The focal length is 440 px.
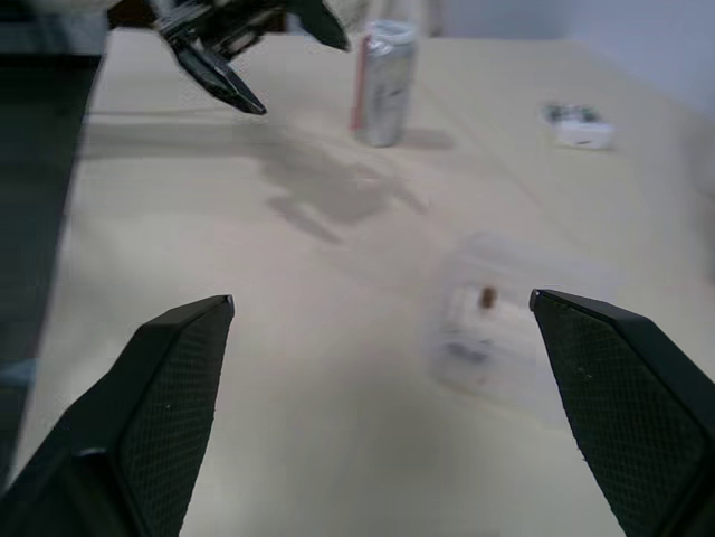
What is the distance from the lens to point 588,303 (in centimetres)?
8.7

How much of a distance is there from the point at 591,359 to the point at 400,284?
0.808 ft

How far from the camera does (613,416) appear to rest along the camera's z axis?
7.2 cm

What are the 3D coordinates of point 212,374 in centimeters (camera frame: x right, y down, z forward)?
(-2.8, 2.2, 8.8)

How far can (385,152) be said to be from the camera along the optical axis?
0.461 meters

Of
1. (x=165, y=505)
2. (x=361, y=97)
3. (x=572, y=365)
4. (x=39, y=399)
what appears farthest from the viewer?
(x=361, y=97)

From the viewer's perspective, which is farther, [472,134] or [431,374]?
[472,134]

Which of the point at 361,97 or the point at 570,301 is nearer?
the point at 570,301

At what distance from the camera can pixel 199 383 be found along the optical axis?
8.0cm

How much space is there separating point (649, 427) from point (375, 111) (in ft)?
1.378

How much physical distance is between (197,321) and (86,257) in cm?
29.0

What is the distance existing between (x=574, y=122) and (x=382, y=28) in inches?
10.19

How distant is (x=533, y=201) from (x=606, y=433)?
1.260 feet

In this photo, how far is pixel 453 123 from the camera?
0.527 metres

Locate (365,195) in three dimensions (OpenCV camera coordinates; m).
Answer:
(0.014, -0.065, 0.404)

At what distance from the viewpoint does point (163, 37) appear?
279 millimetres

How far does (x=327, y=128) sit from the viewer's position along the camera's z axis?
1.595ft

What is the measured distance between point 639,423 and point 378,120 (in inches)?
16.64

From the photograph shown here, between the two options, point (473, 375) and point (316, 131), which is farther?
point (316, 131)

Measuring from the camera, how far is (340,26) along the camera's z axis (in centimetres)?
30.6

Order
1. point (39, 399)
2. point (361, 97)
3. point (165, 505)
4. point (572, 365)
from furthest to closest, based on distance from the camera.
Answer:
point (361, 97) → point (39, 399) → point (572, 365) → point (165, 505)

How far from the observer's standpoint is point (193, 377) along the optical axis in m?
0.077

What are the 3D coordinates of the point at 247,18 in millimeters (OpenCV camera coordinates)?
(-69, -166, 294)
